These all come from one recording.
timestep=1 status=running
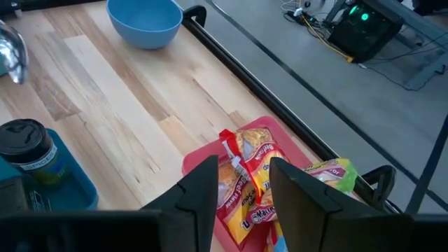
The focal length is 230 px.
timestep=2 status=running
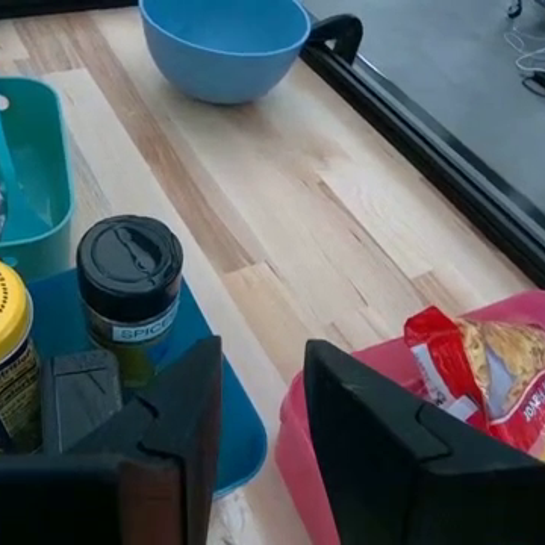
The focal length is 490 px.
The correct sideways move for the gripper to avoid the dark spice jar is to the right.
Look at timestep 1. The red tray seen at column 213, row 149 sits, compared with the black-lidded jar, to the right in the photo.
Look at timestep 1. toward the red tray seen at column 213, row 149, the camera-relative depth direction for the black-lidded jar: farther
